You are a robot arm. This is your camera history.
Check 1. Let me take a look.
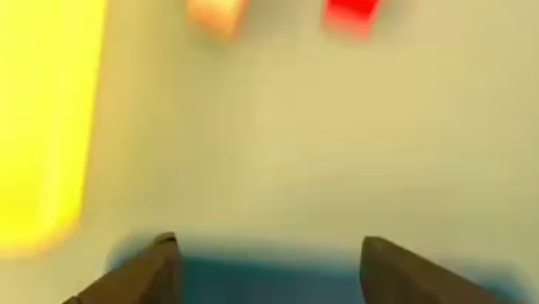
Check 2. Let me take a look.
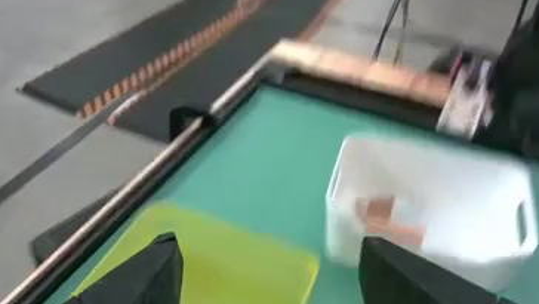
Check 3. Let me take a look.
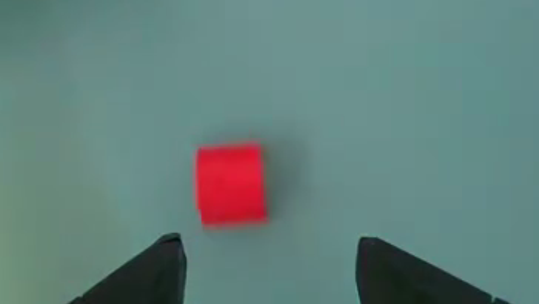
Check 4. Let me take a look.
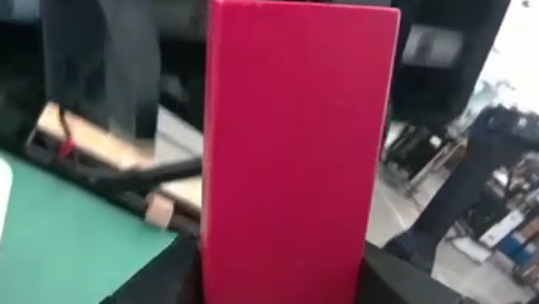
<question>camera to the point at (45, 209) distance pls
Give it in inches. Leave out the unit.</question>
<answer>20.3</answer>
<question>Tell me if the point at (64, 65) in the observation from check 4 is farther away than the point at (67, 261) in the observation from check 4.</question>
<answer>nope</answer>
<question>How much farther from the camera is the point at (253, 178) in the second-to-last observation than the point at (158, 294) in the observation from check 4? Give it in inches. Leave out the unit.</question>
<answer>5.1</answer>
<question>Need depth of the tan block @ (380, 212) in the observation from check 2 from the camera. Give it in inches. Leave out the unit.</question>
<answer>21.8</answer>
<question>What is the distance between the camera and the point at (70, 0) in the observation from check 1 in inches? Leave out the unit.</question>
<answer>11.8</answer>
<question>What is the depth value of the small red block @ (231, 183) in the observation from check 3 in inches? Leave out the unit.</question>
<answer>8.0</answer>
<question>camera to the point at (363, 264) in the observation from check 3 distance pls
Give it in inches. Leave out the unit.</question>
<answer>4.0</answer>
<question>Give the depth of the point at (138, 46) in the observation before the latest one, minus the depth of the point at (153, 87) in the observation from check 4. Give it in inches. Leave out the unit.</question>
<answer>5.5</answer>
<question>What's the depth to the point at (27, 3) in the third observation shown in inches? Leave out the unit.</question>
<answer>9.2</answer>
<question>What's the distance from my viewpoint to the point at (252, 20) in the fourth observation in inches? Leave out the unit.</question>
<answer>3.0</answer>
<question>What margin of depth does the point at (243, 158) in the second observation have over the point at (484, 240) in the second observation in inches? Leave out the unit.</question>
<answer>4.4</answer>
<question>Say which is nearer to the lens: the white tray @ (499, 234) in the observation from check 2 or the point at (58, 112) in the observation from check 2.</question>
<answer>white tray @ (499, 234) in the observation from check 2</answer>
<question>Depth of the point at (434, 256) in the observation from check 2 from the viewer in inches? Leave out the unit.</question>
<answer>18.6</answer>
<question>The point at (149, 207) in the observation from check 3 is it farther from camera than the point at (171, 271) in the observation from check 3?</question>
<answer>yep</answer>
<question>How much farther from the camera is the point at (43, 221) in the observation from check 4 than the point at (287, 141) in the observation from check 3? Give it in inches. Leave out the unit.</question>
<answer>10.8</answer>
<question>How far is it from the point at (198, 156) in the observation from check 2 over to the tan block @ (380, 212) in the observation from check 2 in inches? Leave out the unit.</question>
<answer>9.9</answer>
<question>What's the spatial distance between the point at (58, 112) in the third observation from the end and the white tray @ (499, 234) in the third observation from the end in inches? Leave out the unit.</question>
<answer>81.1</answer>
